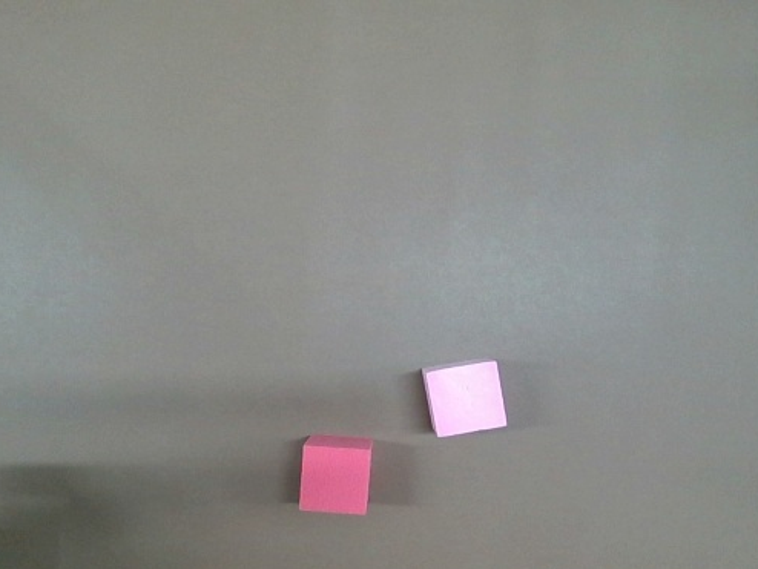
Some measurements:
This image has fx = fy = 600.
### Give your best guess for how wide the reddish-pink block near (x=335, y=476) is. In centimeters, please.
~5.9 cm.

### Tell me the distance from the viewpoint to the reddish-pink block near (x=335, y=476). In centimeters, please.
~52.7 cm.

